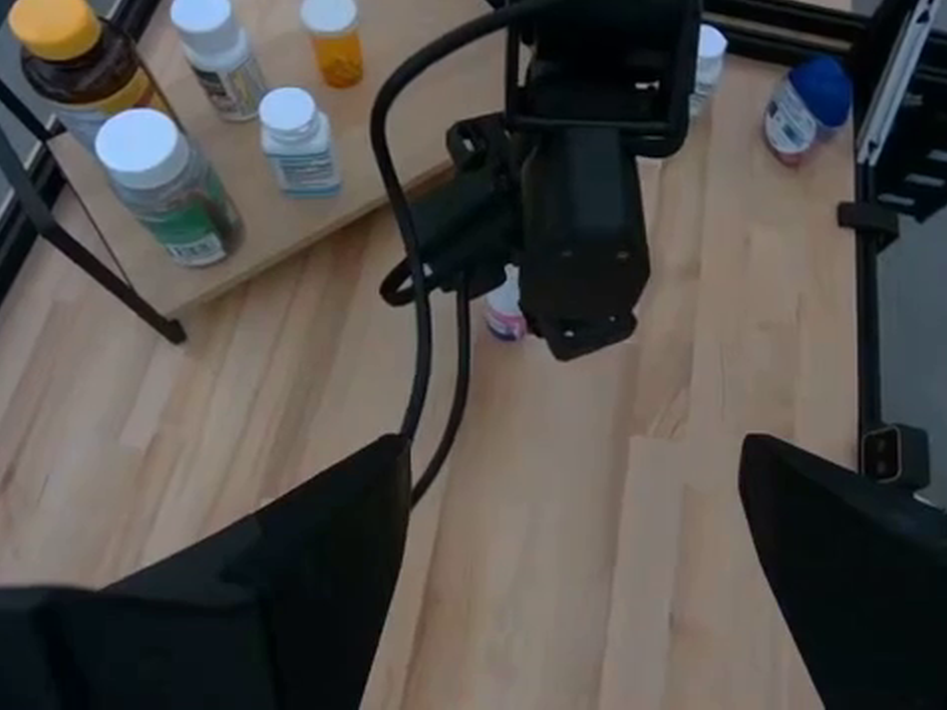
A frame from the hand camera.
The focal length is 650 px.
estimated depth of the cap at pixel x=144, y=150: 0.401 m
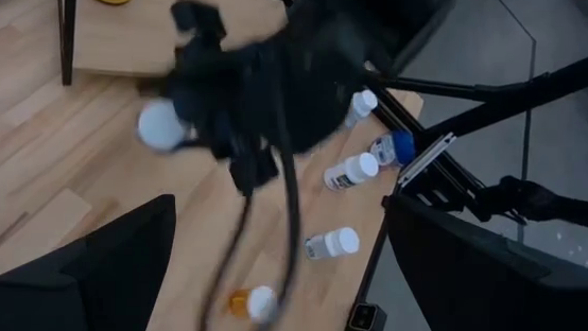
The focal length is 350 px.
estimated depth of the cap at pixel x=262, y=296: 0.448 m
